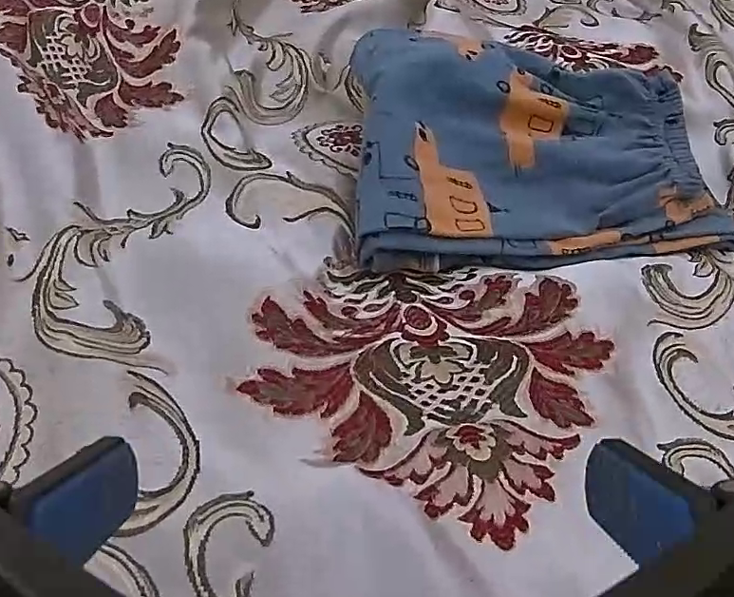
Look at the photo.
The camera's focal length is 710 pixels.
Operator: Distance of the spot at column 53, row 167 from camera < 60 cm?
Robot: Yes.
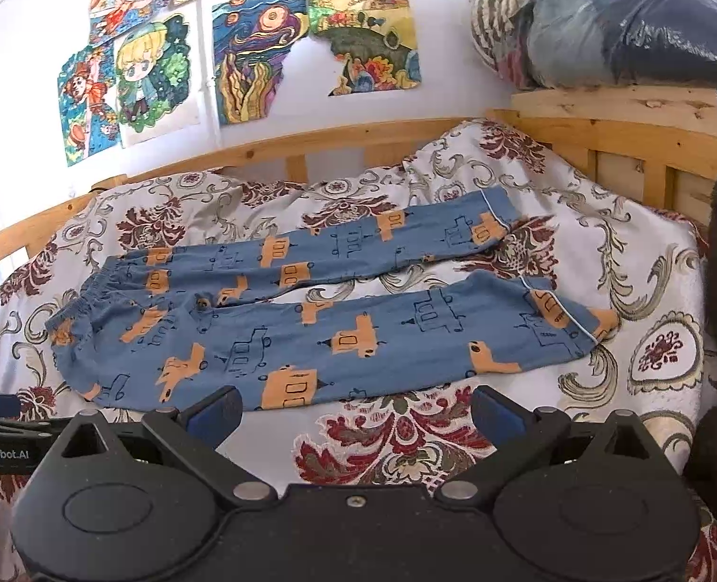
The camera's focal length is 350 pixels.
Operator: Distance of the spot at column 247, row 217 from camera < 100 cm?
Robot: Yes.
